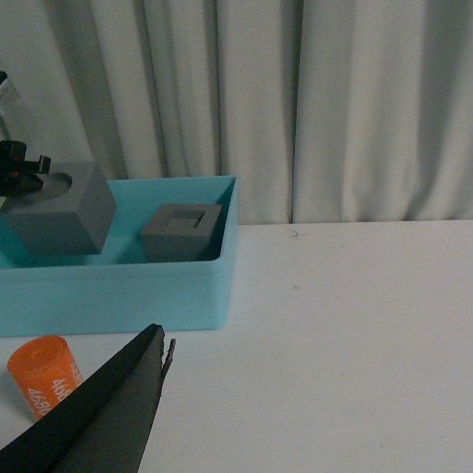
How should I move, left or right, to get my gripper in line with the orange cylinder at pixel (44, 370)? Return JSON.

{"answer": "left"}

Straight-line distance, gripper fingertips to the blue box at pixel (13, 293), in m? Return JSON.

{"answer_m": 0.44}

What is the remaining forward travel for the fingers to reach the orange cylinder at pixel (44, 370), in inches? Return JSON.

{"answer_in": 6}

